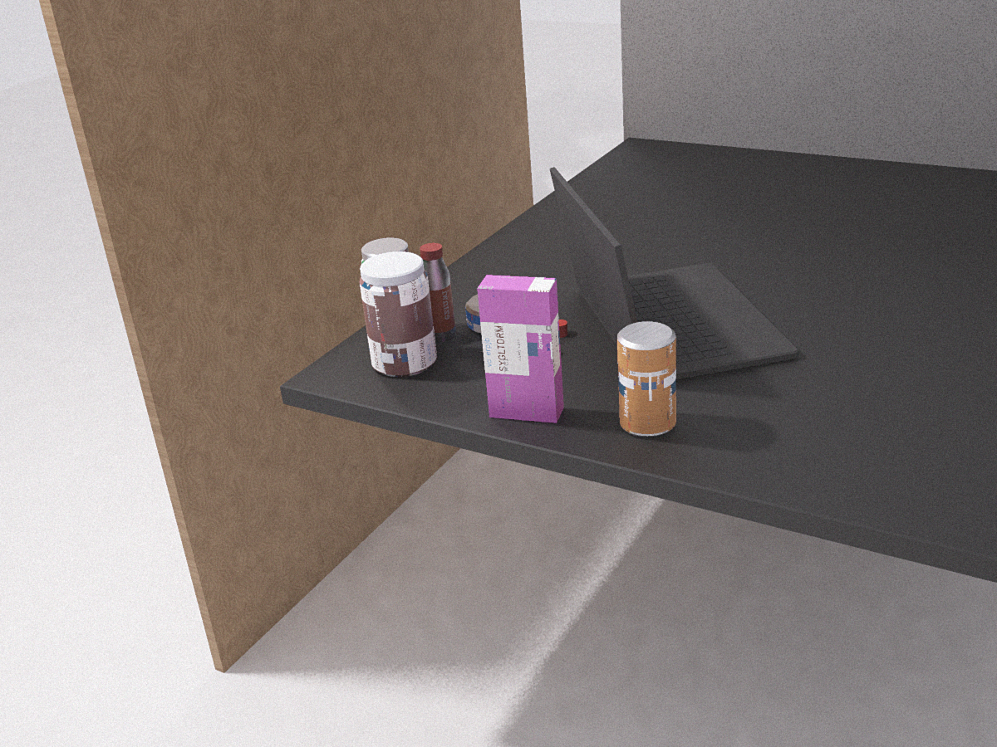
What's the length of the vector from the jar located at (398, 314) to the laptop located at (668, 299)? 40cm
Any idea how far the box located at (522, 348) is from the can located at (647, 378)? 15cm
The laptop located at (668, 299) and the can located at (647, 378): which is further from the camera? the laptop
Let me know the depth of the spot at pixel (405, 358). 148cm
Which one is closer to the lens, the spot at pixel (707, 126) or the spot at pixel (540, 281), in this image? the spot at pixel (540, 281)
